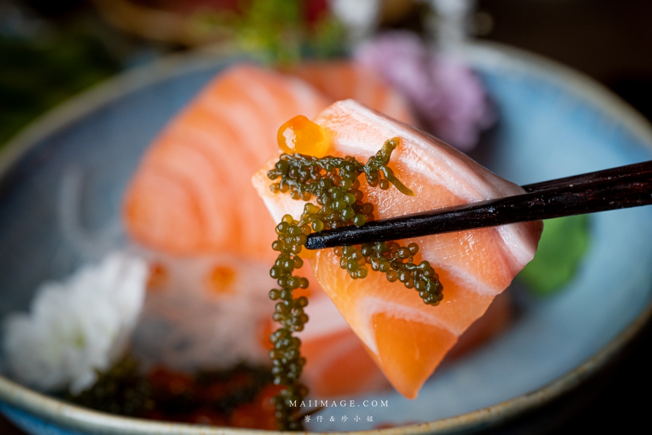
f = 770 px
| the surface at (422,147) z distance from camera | 11.2 centimeters. |
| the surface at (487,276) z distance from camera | 11.5 centimeters. |
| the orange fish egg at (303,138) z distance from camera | 11.1 centimeters. |
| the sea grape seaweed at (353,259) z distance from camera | 11.1 centimeters. |
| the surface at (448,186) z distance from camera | 11.3 centimeters. |
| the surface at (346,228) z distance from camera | 11.2 centimeters. |
